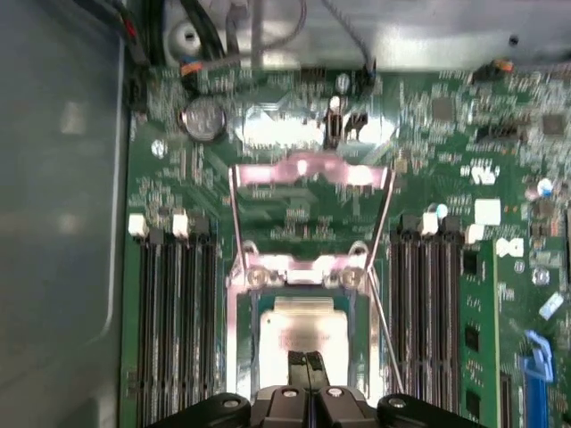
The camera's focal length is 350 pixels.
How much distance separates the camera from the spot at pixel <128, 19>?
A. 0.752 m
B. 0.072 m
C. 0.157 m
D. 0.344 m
C. 0.157 m
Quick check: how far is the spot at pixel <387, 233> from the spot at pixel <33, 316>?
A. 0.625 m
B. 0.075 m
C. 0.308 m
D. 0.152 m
D. 0.152 m
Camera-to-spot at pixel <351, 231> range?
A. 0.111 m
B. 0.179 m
B. 0.179 m
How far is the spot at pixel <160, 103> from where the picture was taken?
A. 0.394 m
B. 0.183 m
B. 0.183 m
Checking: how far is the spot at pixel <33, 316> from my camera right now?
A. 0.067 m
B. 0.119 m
B. 0.119 m
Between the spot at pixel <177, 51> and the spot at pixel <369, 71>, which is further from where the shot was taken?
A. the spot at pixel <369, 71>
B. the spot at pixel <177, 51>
B. the spot at pixel <177, 51>
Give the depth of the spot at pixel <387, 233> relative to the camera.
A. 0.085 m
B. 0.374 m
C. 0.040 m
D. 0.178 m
D. 0.178 m
